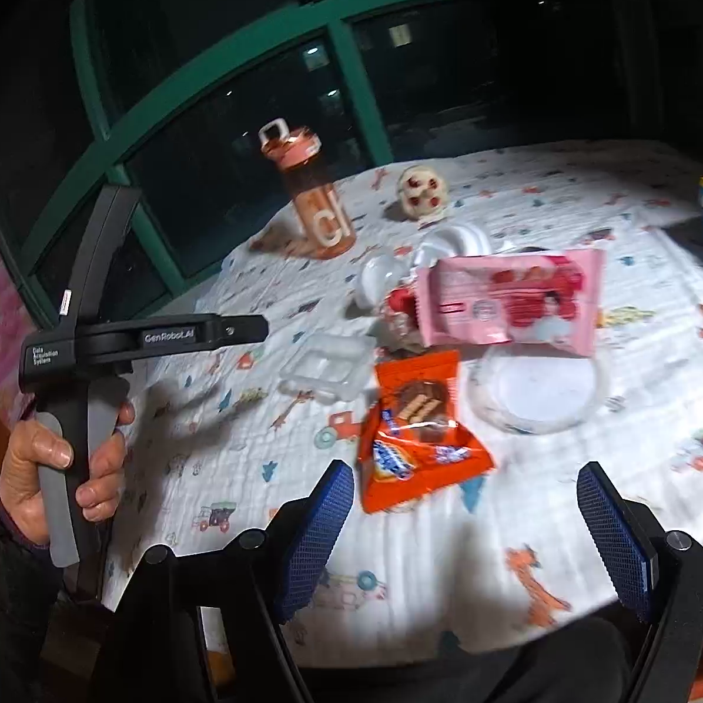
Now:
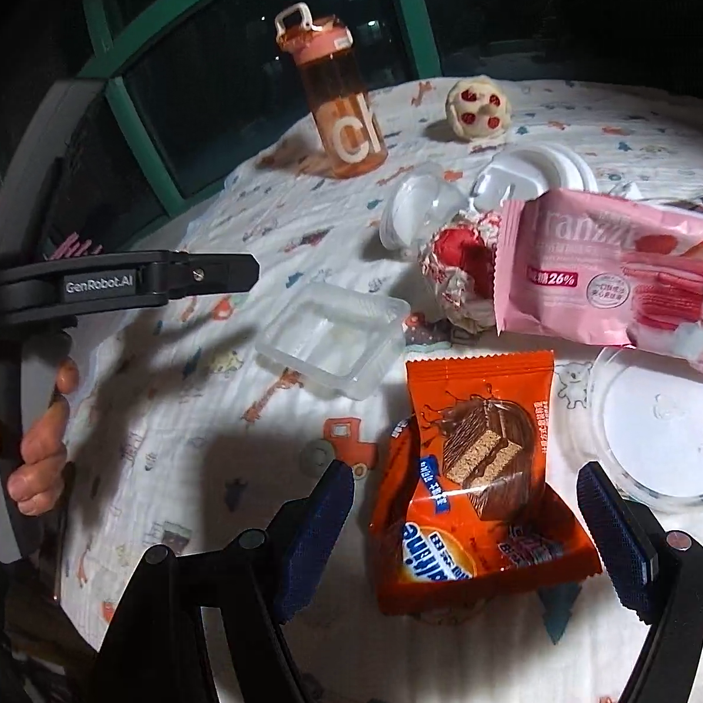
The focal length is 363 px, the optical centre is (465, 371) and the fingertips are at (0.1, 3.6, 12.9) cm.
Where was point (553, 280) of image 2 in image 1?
[450, 309]
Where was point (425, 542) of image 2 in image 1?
[386, 450]
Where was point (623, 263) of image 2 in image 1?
[489, 292]
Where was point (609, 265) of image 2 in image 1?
[480, 295]
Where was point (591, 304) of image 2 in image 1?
[476, 319]
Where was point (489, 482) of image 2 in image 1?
[422, 420]
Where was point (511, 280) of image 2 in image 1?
[429, 313]
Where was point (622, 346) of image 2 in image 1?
[503, 342]
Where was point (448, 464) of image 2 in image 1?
[398, 411]
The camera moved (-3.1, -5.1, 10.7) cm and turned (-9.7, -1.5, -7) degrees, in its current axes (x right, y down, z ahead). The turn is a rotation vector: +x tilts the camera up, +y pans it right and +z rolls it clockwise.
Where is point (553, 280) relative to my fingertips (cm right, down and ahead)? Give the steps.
Match in image 1: (450, 309)
Lens distortion: small
Corrected for the turn = (450, 309) rotated by (9.7, 1.5, 7) degrees = (471, 243)
Shift in x = 471 - 553 = -82 px
Pixels from centre = 471 - 465 = 6 px
Depth = (focal length * move right - pixels from centre * move ahead) / shift = (363 * (-3.1) - 6 * 10.7) / (-82) = (-1125.3 - 64.2) / (-82) = -1189.5 / (-82) = 14.5 cm
Right of the camera ~ 3.7 cm
Down from the camera ~ -3.8 cm
Offset = (right, down, depth) - fingertips = (3.7, -3.8, 14.5) - (0.1, 3.6, 12.9) = (3.6, -7.4, 1.6) cm
Is that point where the fingertips would close? no
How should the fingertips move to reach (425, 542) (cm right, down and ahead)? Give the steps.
Match in image 1: (386, 450)
Lens distortion: large, but it has little effect on this depth
Corrected for the turn = (386, 450) rotated by (9.7, 1.5, 7) degrees = (392, 378)
Shift in y = 378 - 542 = -164 px
Pixels from centre = 378 - 371 = 7 px
Depth = (focal length * move down - pixels from centre * move ahead) / shift = (363 * (-5.1) - 7 * 10.7) / (-164) = (-1851.3 - 74.9) / (-164) = -1926.2 / (-164) = 11.7 cm
Right of the camera ~ -1.4 cm
Down from the camera ~ 6.0 cm
Offset = (right, down, depth) - fingertips = (-1.4, 6.0, 11.7) - (0.1, 3.6, 12.9) = (-1.5, 2.4, -1.2) cm
Is that point where the fingertips would close? no
